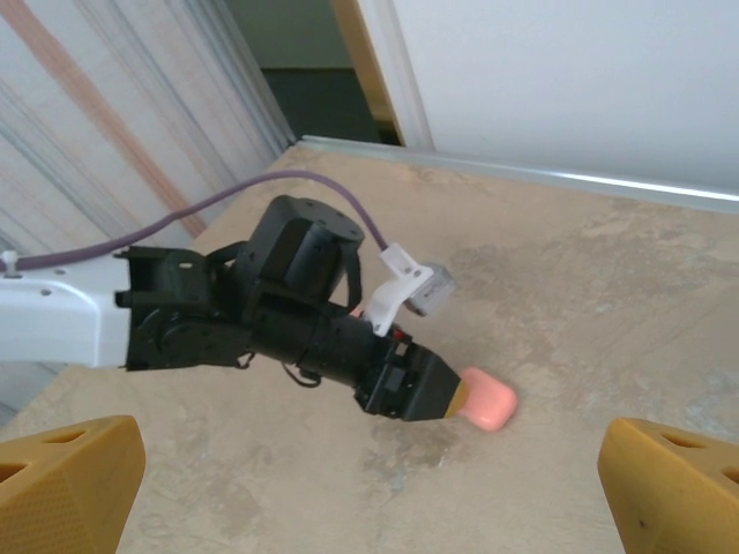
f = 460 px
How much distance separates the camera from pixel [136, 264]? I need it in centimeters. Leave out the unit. 29.8
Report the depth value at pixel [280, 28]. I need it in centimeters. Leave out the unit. 311.4
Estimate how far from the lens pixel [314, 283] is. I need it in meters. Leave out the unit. 0.320
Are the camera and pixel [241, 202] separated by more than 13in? yes
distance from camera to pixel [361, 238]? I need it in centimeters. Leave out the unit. 32.7
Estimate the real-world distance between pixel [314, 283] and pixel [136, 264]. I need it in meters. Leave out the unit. 0.118
